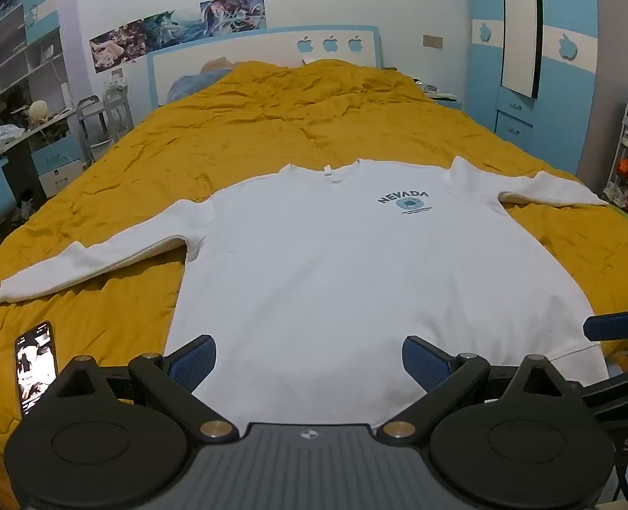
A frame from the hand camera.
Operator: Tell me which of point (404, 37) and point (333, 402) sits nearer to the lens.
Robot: Point (333, 402) sits closer.
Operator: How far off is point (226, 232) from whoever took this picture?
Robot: The depth is 0.48m.
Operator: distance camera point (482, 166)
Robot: 0.67m from the camera.
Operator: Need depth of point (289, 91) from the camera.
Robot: About 1.44m.
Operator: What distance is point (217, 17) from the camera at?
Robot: Close to 1.56m.
